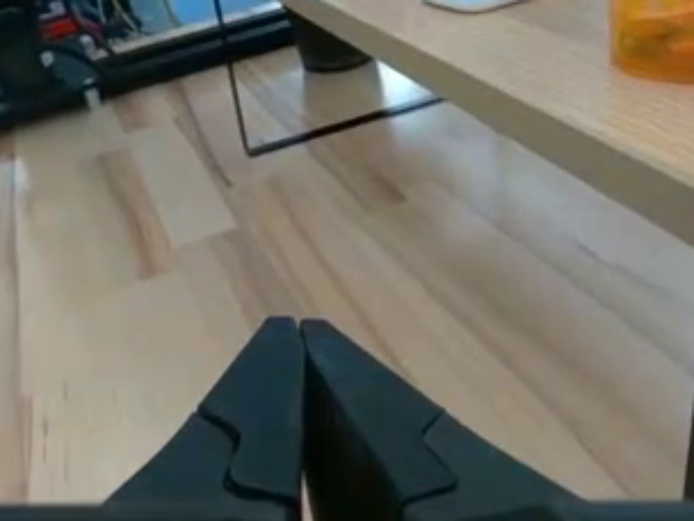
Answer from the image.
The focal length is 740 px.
**Question:** How far off is point (624, 412) from whoever took this picture? No need to be exact.
**Answer:** Roughly 0.29 m.

**Question:** Can you tell how much farther the camera is from point (416, 161) than from point (491, 455)? No need to be exact.
**Answer:** Depth difference is 0.41 m.

**Question:** Point (277, 49) from point (491, 455), distance? No need to be exact.
**Answer:** The distance is about 0.69 m.

**Question:** Work out how far point (277, 49) is from the camera's viewpoint. No need to be exact.
**Answer:** Looks like 0.71 m.

**Question:** Could you estimate how far point (507, 437) is from the camera? No need to be exact.
**Answer:** It's about 0.29 m away.

**Question:** Compute the depth of point (272, 204) in camera coordinates. No need to be exact.
**Answer:** Its depth is about 0.46 m.

**Question:** Check whether the distance from the camera to point (496, 209) is below 0.2 m. Return a boolean.
**Answer:** False

